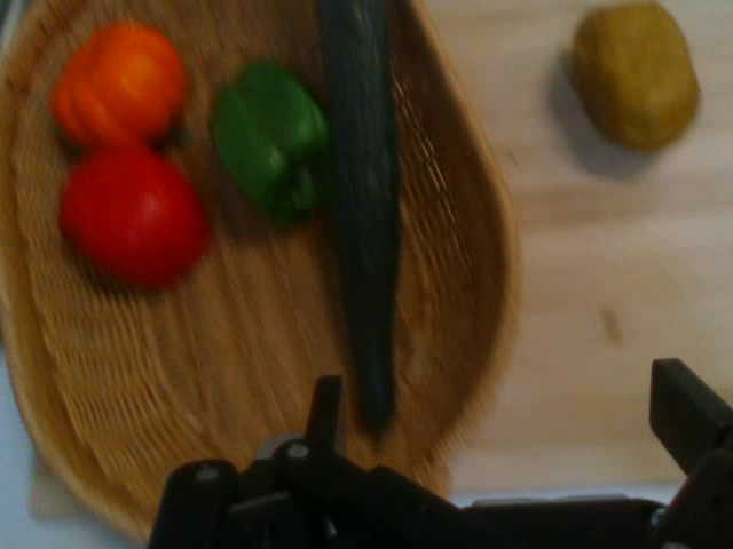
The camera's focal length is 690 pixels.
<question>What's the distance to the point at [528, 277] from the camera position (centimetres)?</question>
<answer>Looks like 39.6 cm.</answer>
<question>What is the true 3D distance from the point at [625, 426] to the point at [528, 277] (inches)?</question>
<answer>3.7 in</answer>
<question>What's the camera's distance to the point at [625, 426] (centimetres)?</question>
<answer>The camera is 37.2 cm from the point at [625, 426].</answer>
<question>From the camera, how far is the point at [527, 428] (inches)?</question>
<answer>Looks like 14.9 in.</answer>
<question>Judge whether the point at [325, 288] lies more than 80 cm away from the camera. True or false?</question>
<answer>false</answer>
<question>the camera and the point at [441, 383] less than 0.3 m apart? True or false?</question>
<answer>false</answer>
